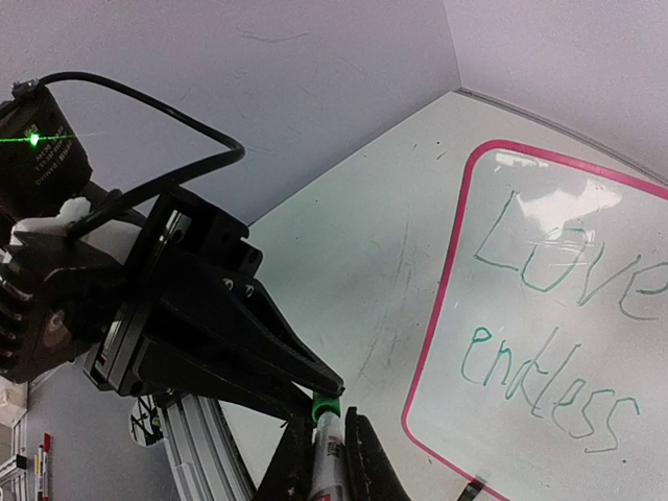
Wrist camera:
- Say the depth of the point at (559,453).
[A] 10 centimeters [B] 20 centimeters [C] 5 centimeters
- B
- From the camera, how far is the point at (318,418)?
[A] 19 centimeters [B] 27 centimeters [C] 40 centimeters [D] 13 centimeters
- D
- How far from the point at (611,210) is the point at (239,346)?
[A] 56 centimeters [B] 28 centimeters [C] 40 centimeters [D] 20 centimeters
- D
- Tell me which of the point at (239,346) and the point at (481,450) is more distant from the lens.
[A] the point at (481,450) [B] the point at (239,346)
- A
- Length of the straight line joining the point at (559,453) and the point at (194,483)?
[A] 84 centimeters [B] 40 centimeters
- B
- What's the distance from my viewpoint to the point at (611,210)?
[A] 30 centimeters [B] 4 centimeters [C] 8 centimeters [D] 16 centimeters
- D
